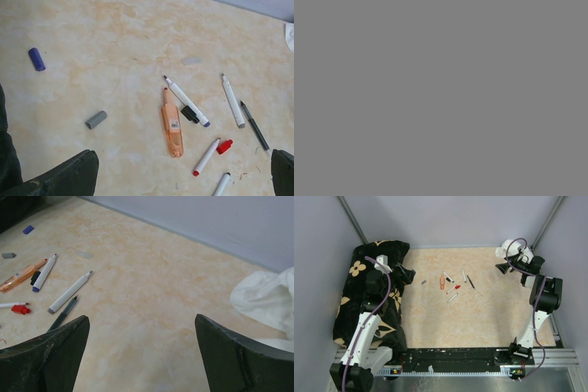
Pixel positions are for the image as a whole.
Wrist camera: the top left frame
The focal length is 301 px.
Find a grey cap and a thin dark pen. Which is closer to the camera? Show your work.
Grey cap: pixel (96, 119), depth ≈ 41.1 cm
Thin dark pen: pixel (254, 126), depth ≈ 56.5 cm
Compare the depths: 41.1 < 56.5
Answer: grey cap
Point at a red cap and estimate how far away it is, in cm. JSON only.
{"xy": [224, 147], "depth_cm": 50.4}
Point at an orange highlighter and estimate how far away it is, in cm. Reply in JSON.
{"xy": [172, 131], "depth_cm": 46.1}
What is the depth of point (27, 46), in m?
0.408
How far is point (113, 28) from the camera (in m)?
0.494
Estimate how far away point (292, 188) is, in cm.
11.9
